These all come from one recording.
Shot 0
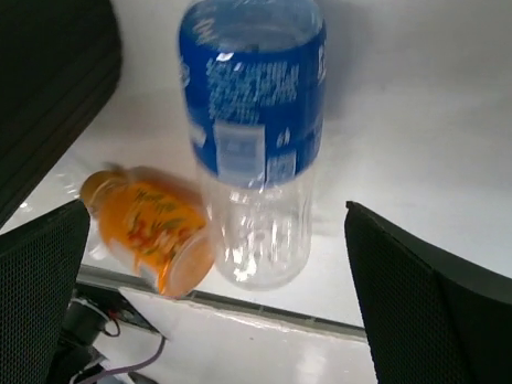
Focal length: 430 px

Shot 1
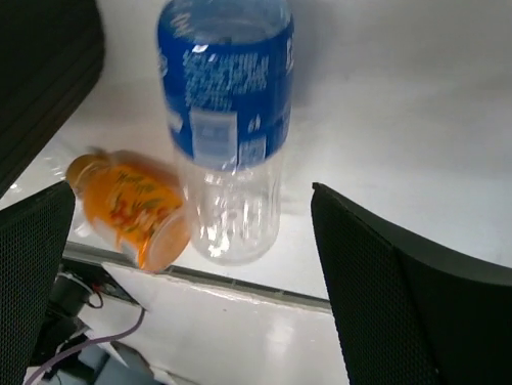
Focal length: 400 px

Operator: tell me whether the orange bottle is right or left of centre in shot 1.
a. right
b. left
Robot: b.
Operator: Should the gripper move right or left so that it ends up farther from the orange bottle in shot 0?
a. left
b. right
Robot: b.
